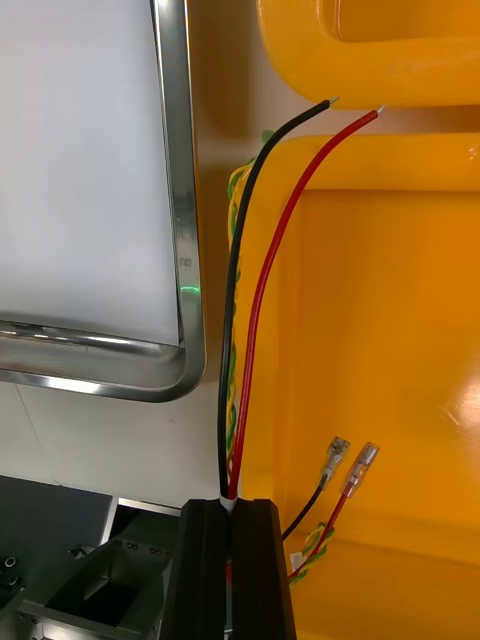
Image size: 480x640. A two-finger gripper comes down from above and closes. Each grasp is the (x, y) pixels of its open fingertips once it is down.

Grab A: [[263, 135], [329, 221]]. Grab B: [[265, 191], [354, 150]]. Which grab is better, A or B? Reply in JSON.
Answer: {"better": "A", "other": "slips"}

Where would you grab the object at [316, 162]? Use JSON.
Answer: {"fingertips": [[272, 144], [339, 199]]}

